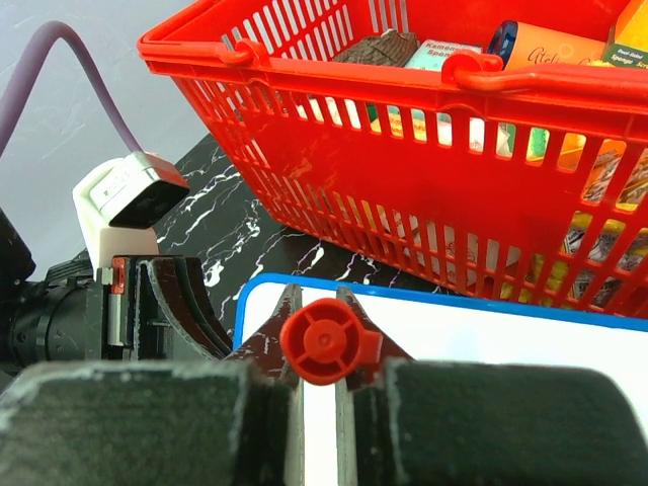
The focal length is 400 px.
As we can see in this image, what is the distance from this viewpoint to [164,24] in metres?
0.338

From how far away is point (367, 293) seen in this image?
21.4 centimetres

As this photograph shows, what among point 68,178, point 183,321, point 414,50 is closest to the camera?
point 183,321

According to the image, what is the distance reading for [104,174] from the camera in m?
0.219

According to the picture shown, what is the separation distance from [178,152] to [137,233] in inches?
19.59

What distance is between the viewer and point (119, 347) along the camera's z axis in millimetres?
221

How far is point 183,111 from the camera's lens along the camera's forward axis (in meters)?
0.682

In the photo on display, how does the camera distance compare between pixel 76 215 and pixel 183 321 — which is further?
pixel 76 215

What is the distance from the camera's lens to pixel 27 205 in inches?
21.01

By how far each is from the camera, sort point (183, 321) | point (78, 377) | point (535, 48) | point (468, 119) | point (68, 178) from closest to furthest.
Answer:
point (78, 377) → point (468, 119) → point (183, 321) → point (535, 48) → point (68, 178)

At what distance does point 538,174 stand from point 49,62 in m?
0.597

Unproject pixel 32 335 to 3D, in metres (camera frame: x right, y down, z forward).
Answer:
(-0.174, 0.052, 0.230)

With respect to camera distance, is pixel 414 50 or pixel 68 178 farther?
pixel 68 178

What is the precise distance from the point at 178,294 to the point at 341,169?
6.03 inches

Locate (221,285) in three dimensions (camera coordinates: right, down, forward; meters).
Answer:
(-0.124, 0.044, 0.459)

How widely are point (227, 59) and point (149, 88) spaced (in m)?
0.450

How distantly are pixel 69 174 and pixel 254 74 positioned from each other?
1.459 ft

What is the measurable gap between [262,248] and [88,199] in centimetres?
26.9

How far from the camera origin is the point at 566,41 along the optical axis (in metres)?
0.345

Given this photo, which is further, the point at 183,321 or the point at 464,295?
the point at 464,295

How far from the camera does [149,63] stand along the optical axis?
0.327m

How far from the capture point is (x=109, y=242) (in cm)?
22.2

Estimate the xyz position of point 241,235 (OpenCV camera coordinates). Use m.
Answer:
(-0.110, -0.015, 0.505)
